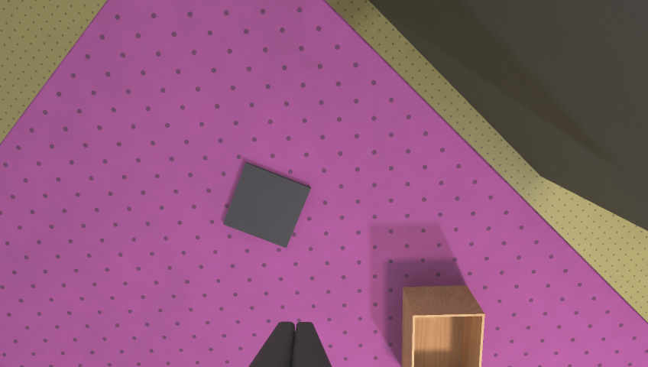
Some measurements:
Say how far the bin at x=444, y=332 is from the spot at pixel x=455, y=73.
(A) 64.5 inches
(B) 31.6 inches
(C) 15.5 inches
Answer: (B) 31.6 inches
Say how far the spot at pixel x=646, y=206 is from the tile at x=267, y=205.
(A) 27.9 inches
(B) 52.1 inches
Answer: (A) 27.9 inches
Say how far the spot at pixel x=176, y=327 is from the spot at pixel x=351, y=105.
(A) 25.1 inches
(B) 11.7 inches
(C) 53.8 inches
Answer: (B) 11.7 inches
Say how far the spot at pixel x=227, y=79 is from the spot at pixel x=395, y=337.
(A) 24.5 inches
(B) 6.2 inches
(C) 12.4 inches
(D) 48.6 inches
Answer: (C) 12.4 inches
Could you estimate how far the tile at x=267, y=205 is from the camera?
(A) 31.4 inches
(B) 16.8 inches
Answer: (B) 16.8 inches
